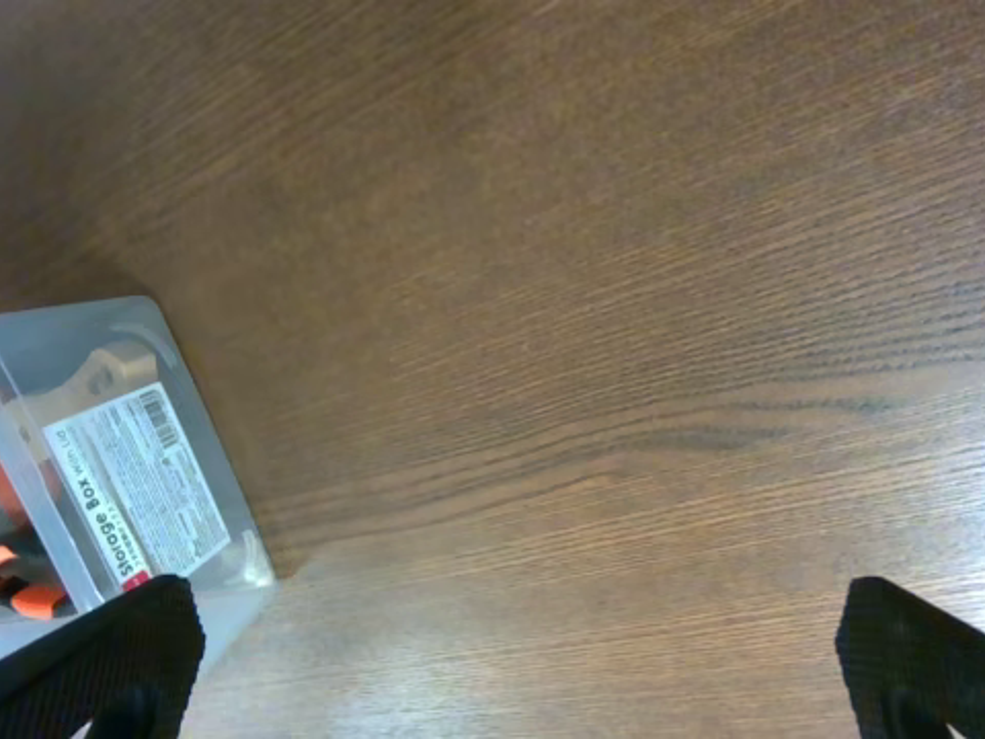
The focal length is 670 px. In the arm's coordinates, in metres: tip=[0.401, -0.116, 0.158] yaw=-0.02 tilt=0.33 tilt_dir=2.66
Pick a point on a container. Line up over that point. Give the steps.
Container: at (35, 409)
Where the gripper would land: (650, 341)
Gap right in the image ≈ -0.211 m
Gap up in the image ≈ -0.023 m
Image right, in the arm's axes = (cos(yaw), sin(yaw)) = (cos(-0.02), sin(-0.02)) = (1.000, -0.020)
Image up, in the arm's axes = (-sin(yaw), cos(yaw)) = (0.020, 1.000)
Move = gap right × image right + gap up × image up = -0.211 × (1.000, -0.020) + (-0.023) × (0.020, 1.000) = (-0.211, -0.019) m
Target = tip + move = (0.401, -0.116) + (-0.211, -0.019) = (0.190, -0.135) m
Length of the move = √((-0.211)² + (-0.019)²) = 0.212 m
Already lined up (within 0.02 m)? 0.212 ≥ 0.02, so no
